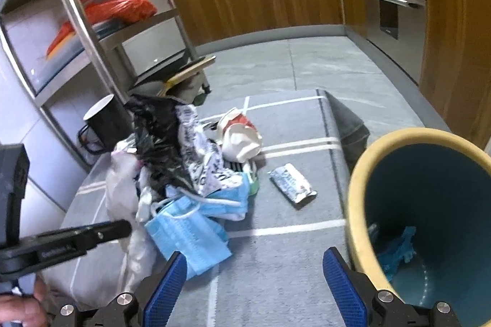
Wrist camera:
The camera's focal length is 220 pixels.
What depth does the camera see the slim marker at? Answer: No slim marker in view, so I can't say.
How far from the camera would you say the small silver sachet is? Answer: approx. 23.9 cm
